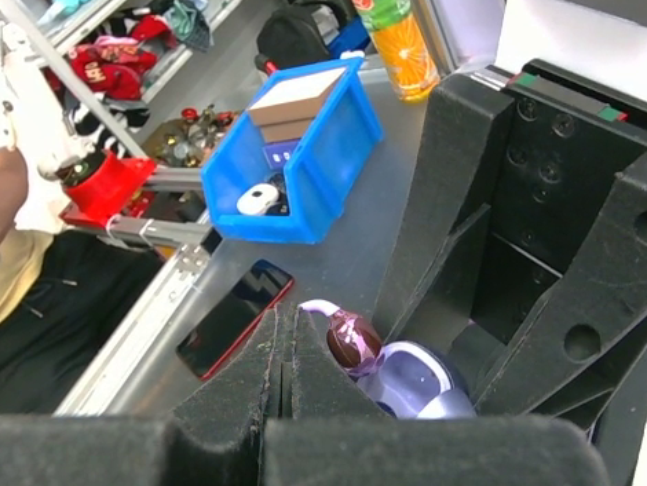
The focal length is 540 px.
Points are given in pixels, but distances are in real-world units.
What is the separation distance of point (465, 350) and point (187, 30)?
1.933 m

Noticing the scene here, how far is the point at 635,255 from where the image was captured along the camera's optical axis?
0.119 meters

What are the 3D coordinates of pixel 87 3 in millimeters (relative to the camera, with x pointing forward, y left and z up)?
(1861, 824, 835)

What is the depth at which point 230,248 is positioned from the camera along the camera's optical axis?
28.99 inches

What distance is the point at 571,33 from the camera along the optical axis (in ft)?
0.444

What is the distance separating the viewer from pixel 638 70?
0.419 ft

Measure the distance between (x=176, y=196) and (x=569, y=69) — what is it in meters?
0.838

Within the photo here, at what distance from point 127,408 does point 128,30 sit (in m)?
1.734

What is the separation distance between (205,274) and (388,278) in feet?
1.929

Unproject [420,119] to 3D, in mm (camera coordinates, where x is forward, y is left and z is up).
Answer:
(731, -130, 166)

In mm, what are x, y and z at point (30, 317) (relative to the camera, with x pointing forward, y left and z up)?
(869, 480, -122)

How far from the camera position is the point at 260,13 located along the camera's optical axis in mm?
2715

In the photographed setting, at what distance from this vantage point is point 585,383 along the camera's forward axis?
0.153 meters

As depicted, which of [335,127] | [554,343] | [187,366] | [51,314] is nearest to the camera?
[554,343]

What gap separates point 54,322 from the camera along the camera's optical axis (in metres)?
0.868

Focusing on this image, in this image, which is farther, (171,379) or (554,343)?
(171,379)

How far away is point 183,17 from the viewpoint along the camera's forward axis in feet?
6.699

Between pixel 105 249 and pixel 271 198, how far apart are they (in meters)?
0.475

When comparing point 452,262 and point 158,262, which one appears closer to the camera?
point 452,262

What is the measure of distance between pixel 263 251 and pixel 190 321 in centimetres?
12.8

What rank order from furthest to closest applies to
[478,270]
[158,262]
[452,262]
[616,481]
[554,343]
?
[158,262]
[616,481]
[478,270]
[452,262]
[554,343]

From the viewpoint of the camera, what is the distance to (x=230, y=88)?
259.7 cm
